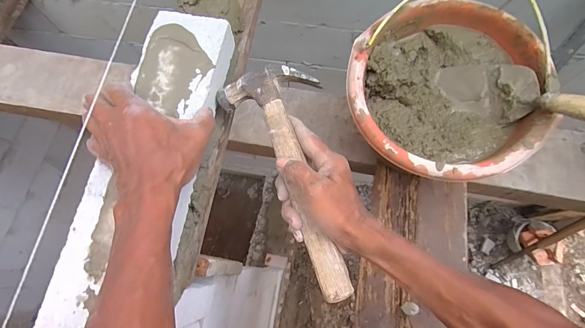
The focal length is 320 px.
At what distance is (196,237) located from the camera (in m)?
0.403

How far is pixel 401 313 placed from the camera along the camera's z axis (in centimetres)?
52.7

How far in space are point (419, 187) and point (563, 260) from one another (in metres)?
2.214

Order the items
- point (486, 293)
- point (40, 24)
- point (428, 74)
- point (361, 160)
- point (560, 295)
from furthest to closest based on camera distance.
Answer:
1. point (560, 295)
2. point (40, 24)
3. point (361, 160)
4. point (428, 74)
5. point (486, 293)

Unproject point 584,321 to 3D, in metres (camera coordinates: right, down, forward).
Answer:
(1.829, 0.989, 1.977)

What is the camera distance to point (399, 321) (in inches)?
20.65

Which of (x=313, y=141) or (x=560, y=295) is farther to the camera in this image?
(x=560, y=295)

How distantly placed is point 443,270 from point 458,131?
0.239 m

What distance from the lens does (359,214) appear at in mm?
336

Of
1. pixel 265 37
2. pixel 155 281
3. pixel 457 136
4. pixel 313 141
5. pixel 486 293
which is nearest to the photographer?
pixel 155 281

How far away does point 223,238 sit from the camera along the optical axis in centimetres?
251.2

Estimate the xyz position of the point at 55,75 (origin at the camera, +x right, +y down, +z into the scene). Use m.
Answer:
(-0.540, -0.203, 0.721)

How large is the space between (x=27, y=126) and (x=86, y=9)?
82.6 centimetres

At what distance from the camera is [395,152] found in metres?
0.420

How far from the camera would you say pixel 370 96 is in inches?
20.41

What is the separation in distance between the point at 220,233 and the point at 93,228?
2244 mm

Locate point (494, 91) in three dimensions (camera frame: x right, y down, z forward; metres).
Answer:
(0.295, -0.106, 0.461)

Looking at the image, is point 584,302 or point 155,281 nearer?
point 155,281

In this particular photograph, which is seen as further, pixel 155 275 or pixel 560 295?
pixel 560 295

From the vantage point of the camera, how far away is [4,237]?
1.520m

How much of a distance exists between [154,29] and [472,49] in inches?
18.23

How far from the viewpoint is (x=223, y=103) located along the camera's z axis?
41.0 centimetres

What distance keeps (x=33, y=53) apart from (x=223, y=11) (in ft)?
1.879
